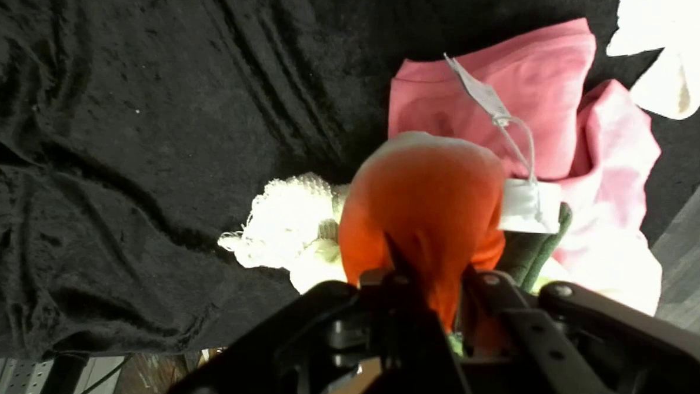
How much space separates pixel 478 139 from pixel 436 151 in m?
0.131

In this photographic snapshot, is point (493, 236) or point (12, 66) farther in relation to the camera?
point (12, 66)

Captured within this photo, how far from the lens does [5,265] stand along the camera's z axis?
0.376m

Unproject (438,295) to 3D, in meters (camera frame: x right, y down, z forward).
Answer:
(0.027, 0.030, 0.133)

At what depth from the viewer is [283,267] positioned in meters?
0.404

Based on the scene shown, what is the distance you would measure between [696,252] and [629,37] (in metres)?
1.891

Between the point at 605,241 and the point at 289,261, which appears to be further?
the point at 289,261

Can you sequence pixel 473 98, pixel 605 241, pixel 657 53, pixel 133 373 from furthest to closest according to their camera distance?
pixel 133 373, pixel 657 53, pixel 605 241, pixel 473 98

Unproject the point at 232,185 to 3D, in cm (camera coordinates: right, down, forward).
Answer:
(-9.4, -0.9, 34.4)

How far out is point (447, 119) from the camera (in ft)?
0.945

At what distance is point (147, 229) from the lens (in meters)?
0.362

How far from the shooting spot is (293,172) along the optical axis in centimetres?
33.9

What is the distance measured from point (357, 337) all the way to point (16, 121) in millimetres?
290

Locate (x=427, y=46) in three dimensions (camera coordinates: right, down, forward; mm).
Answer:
(50, -97, 281)

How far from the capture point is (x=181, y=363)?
1839 millimetres

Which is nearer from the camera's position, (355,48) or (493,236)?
(493,236)

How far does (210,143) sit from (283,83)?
7.4 cm

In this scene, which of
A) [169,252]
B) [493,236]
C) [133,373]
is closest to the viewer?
[493,236]

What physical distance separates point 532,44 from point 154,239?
1.060 ft

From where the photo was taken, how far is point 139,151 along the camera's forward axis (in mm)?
316

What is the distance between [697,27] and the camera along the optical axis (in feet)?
0.916

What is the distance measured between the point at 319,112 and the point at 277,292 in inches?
8.52

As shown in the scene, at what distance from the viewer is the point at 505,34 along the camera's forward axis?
279 mm
